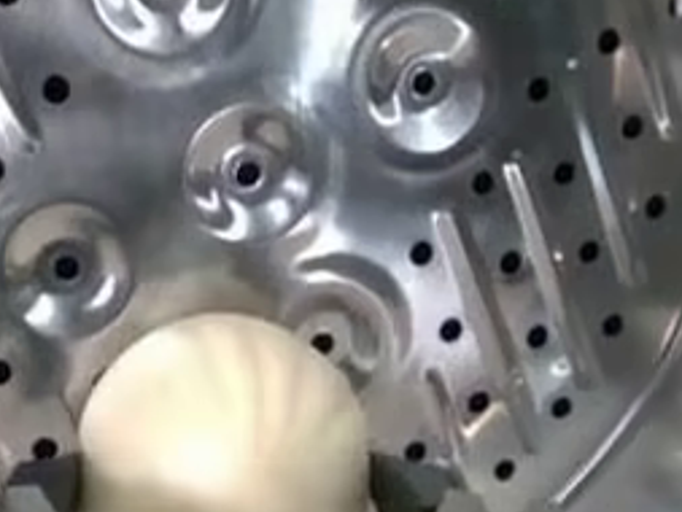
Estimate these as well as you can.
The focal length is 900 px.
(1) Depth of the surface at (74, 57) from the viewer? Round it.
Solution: Depth: 20 cm.
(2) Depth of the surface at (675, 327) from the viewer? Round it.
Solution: Depth: 28 cm.
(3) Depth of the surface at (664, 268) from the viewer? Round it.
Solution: Depth: 28 cm.
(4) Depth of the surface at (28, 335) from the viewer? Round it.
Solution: Depth: 22 cm.
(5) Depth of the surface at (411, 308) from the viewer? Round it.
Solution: Depth: 25 cm.
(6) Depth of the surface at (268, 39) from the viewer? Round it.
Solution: Depth: 22 cm.
